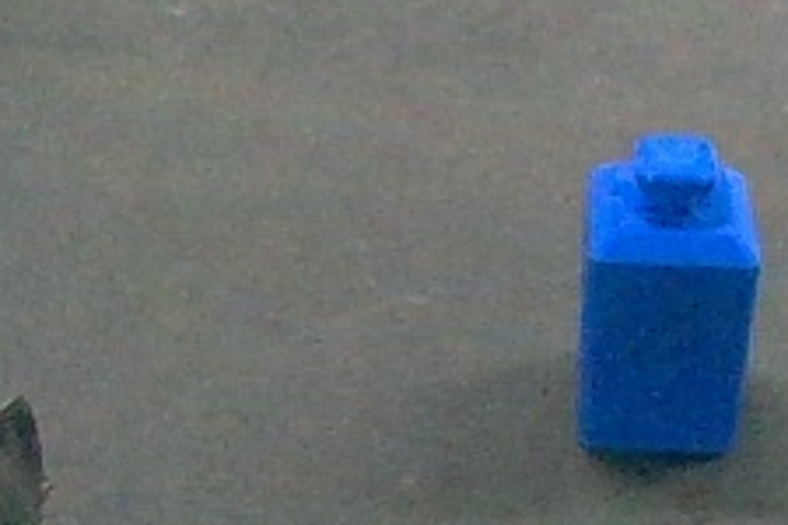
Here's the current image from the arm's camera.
[request] How much length does the blue bin at pixel (x=670, y=250) have?
[reply] Roughly 0.094m.
[request] Hey, how wide's the blue bin at pixel (x=670, y=250)?
[reply] Around 0.046m across.
[request] What is the depth value of the blue bin at pixel (x=670, y=250)?
[reply] Maybe 0.379m.
